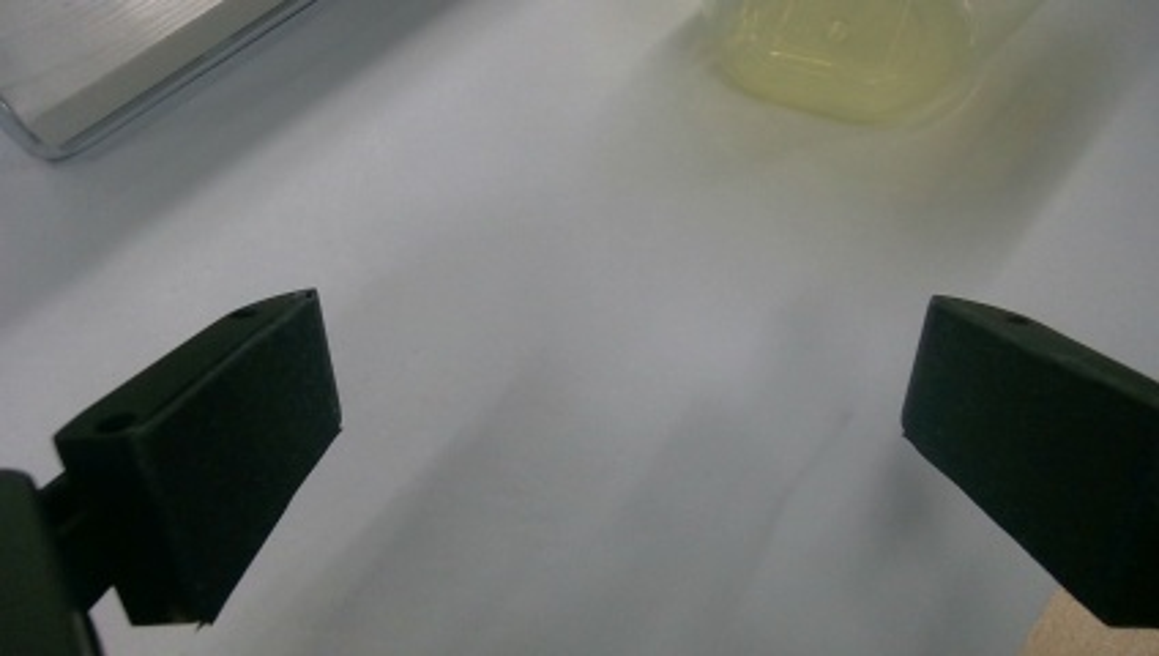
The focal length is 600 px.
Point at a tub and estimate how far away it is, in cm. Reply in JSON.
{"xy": [848, 56], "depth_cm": 16.8}
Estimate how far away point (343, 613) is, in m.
0.113
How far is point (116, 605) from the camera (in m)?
0.098
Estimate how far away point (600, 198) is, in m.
0.153
